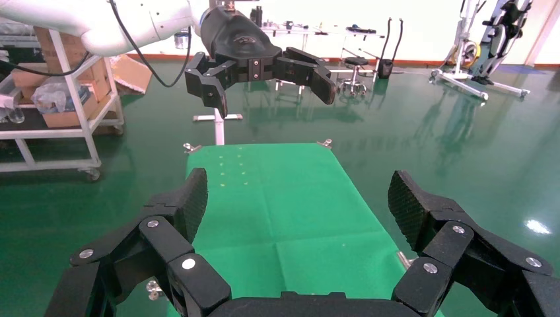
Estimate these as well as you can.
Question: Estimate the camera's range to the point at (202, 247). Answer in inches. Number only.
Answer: 33.8

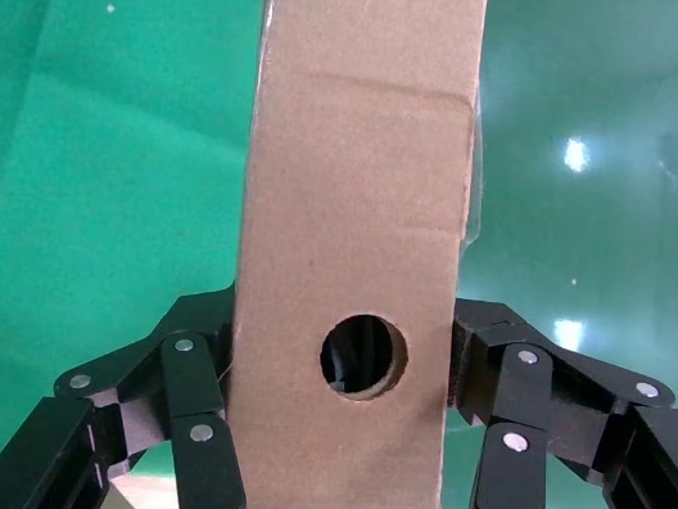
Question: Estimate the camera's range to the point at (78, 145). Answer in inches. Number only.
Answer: 22.0

